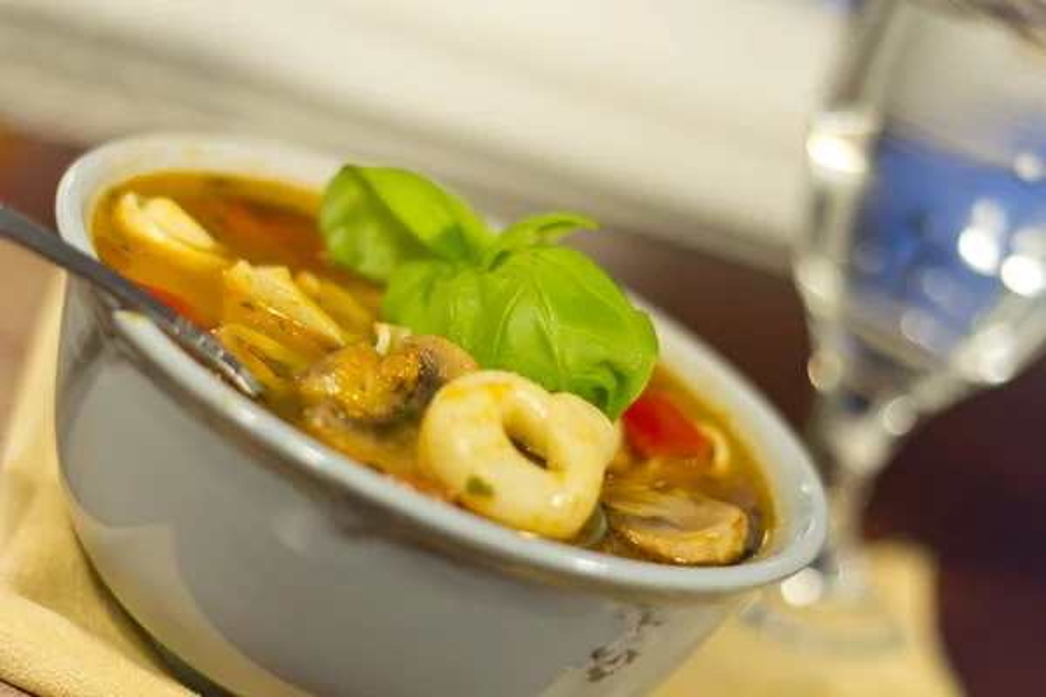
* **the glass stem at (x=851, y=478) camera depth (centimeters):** 48.8
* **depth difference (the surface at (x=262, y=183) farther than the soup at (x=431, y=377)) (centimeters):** 7.5
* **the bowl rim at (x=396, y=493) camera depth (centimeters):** 25.2
